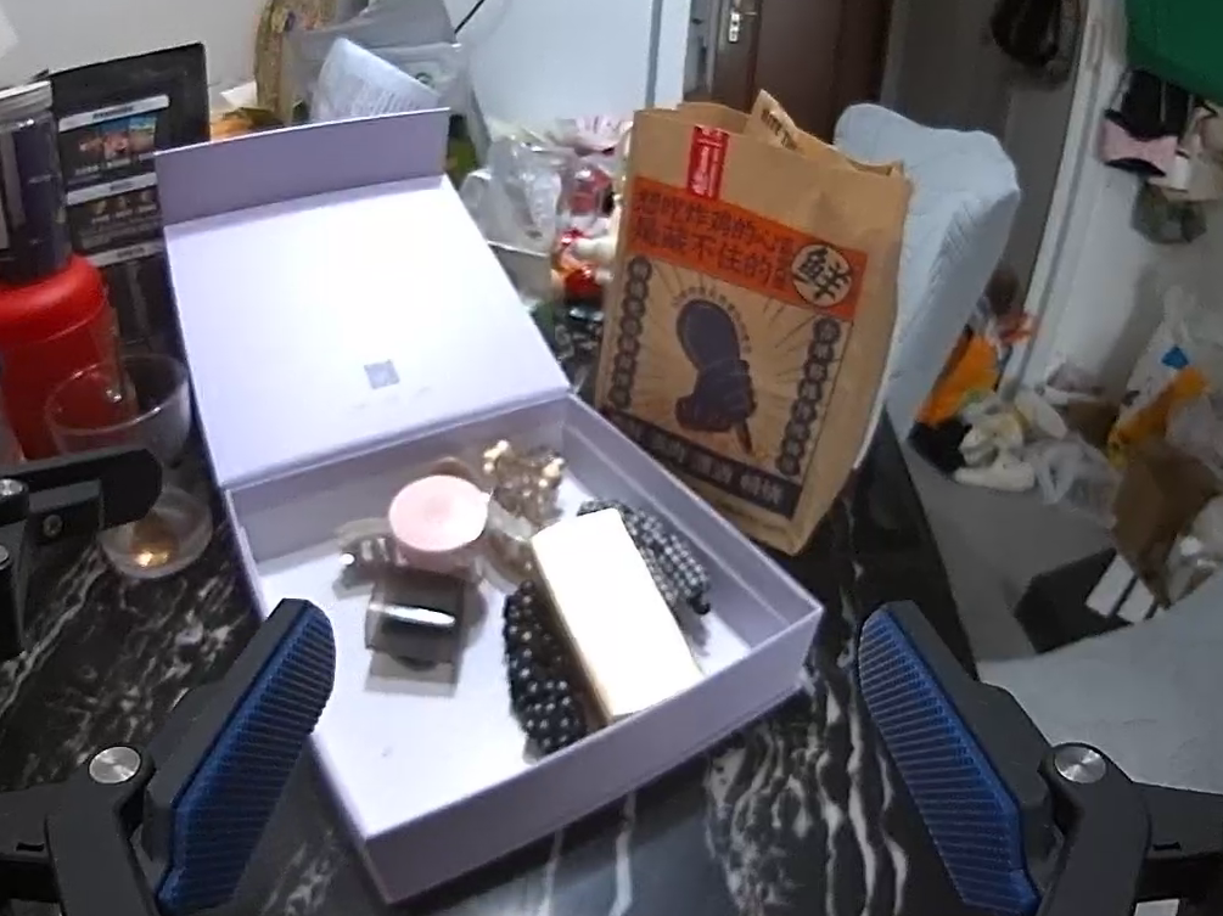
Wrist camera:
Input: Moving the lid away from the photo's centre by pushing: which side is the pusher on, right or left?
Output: Right.
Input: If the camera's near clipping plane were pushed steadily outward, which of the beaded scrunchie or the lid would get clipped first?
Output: The beaded scrunchie.
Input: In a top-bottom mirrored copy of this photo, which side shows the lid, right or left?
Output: Left.
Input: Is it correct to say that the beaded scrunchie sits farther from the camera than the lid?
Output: No.
